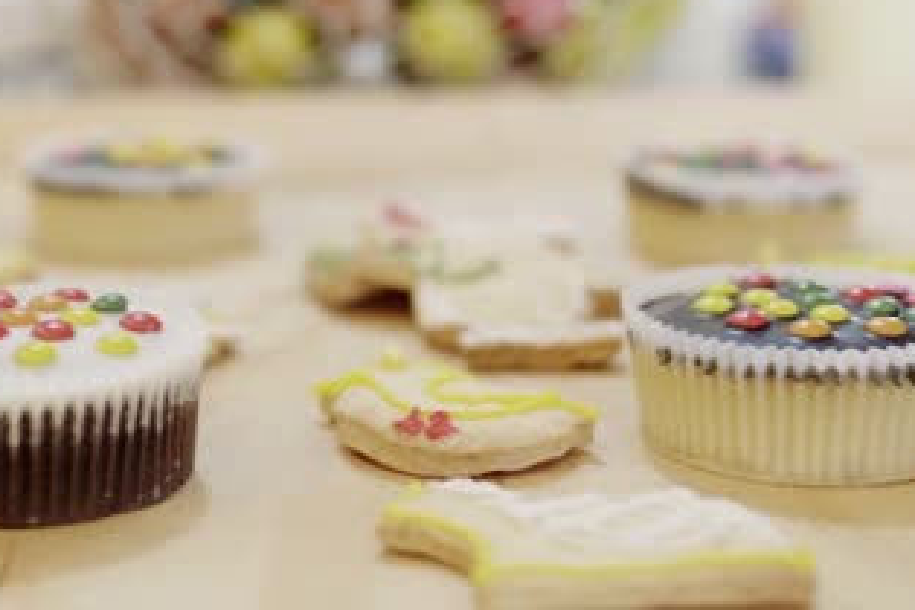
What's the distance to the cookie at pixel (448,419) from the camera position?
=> 57 centimetres
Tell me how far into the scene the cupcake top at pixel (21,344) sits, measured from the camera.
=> 56 centimetres
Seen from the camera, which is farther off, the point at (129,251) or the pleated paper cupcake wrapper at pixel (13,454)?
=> The point at (129,251)
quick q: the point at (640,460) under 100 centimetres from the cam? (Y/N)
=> Y
